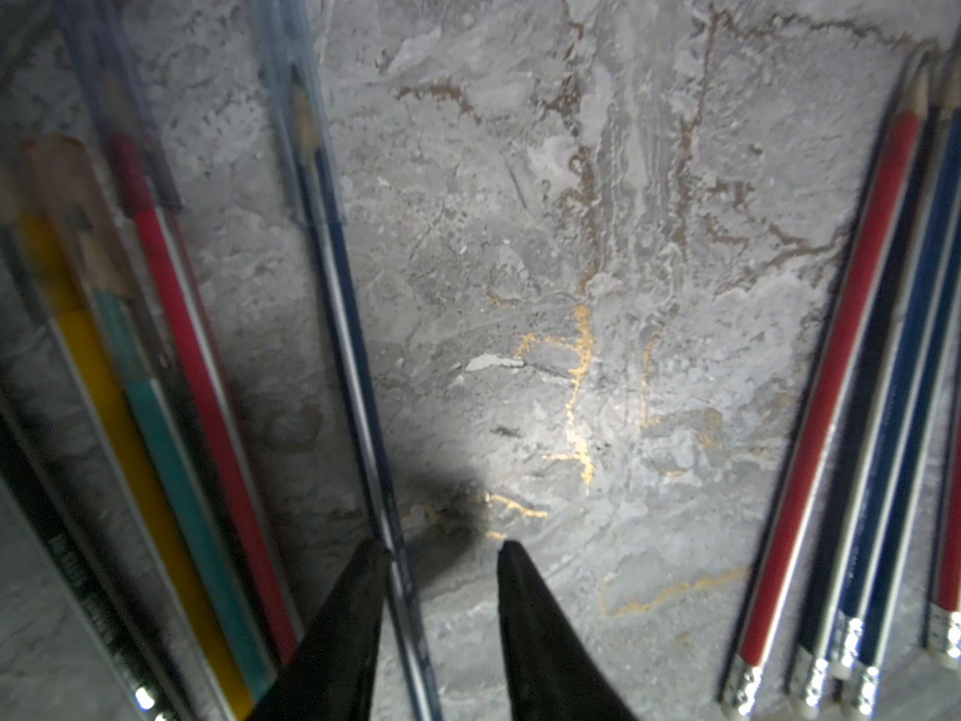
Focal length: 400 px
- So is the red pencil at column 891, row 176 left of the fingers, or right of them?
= right
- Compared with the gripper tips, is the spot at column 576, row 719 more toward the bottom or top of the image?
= bottom
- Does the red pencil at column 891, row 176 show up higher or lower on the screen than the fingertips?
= higher
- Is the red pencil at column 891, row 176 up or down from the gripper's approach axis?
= up
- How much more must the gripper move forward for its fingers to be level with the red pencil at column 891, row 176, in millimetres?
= 54
